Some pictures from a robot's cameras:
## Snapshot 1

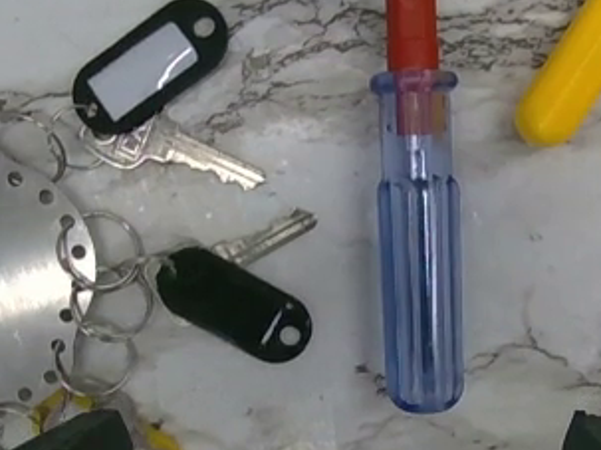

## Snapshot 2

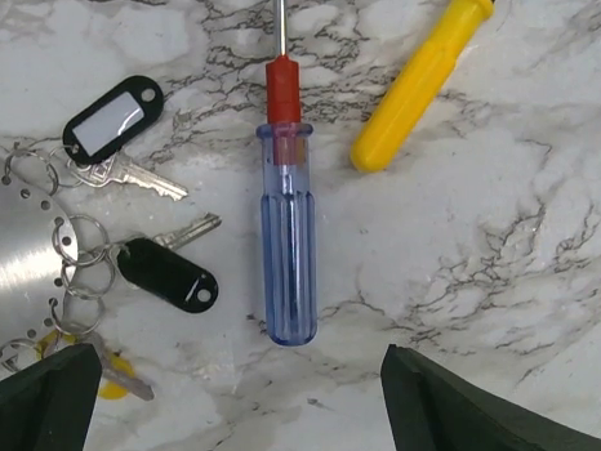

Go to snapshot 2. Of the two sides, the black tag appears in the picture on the left.
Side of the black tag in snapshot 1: left.
